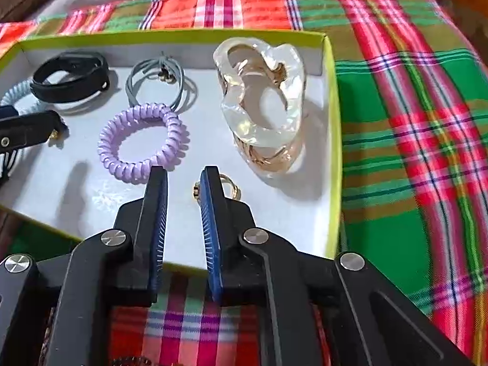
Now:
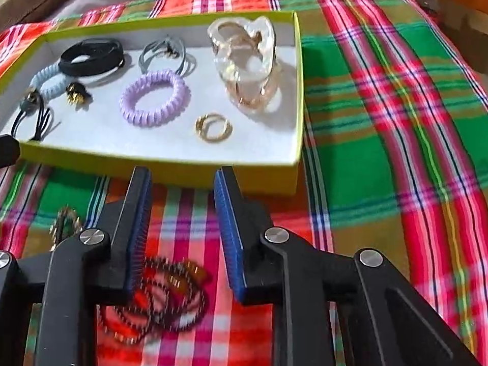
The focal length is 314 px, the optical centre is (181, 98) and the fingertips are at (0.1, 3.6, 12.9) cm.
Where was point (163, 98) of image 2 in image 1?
[154, 143]
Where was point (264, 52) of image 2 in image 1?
[291, 98]
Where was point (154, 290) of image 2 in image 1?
out of view
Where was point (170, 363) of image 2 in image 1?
out of view
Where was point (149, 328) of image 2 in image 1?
out of view
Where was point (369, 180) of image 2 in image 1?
[404, 270]
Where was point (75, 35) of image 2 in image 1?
[53, 46]
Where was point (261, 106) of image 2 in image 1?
[281, 168]
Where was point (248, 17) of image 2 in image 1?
[267, 40]
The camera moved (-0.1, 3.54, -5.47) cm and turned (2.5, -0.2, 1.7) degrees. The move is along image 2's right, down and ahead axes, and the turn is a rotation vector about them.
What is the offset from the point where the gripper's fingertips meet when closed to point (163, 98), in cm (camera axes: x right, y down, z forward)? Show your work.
Same point in image 1: (154, 143)
Lens distortion: small
Without the rotation = (154, 143) rotated by (-2.5, 0.2, -1.7) degrees = (156, 158)
Shift in y = 158 - 98 = 60 px
Pixels from centre = 158 - 98 = 60 px
Depth = (focal length × move down - pixels from centre × move ahead) / shift = (314 × 3.54 - 60 × (-5.47)) / 60 = (1111.56 - (-328.2)) / 60 = 1439.76 / 60 = 24.0 cm
Right of the camera = (x - centre x) × depth / focal length = (163 - 181) × 24.0 / 314 = -1.4 cm
Down from the camera = (y - centre y) × depth / focal length = (98 - 98) × 24.0 / 314 = 0.0 cm
Offset = (right, down, depth) - fingertips = (-1.4, 0.0, 24.0) - (0.1, 3.6, 12.9) = (-1.5, -3.6, 11.1) cm
Would the fingertips close on that exact spot? no
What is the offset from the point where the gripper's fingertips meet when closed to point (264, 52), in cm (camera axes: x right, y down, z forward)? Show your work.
Same point in image 1: (291, 98)
Lens distortion: small
Without the rotation = (291, 98) rotated by (-2.5, 0.2, -1.7) degrees = (292, 108)
Shift in y = 108 - 52 = 56 px
Pixels from centre = 108 - 98 = 10 px
Depth = (focal length × move down - pixels from centre × move ahead) / shift = (314 × 3.54 - 10 × (-5.47)) / 56 = (1111.56 - (-54.7)) / 56 = 1166.26 / 56 = 20.8 cm
Right of the camera ≈ 5.7 cm
Down from the camera ≈ -3.1 cm
Offset = (right, down, depth) - fingertips = (5.7, -3.1, 20.8) - (0.1, 3.6, 12.9) = (5.6, -6.7, 7.9) cm
Would the fingertips close on that exact spot? no
